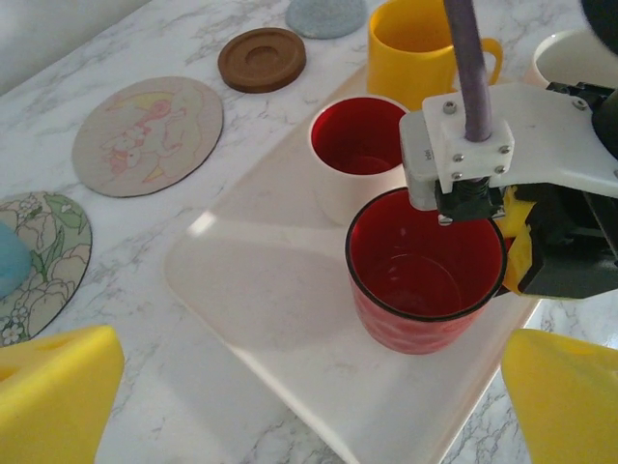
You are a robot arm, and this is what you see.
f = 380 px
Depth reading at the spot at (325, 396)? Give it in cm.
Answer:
27.3 cm
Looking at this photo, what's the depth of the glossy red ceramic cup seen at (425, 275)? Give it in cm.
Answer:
28.7 cm
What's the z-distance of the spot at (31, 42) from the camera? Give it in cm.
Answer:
49.7 cm
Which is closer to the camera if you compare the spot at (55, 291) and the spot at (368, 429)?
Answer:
the spot at (368, 429)
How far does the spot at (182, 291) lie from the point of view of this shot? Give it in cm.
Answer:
32.8 cm
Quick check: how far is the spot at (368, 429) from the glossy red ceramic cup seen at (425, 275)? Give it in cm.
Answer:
11.7 cm
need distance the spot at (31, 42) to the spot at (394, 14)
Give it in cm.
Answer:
47.6 cm
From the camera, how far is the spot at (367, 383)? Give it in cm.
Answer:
27.5 cm
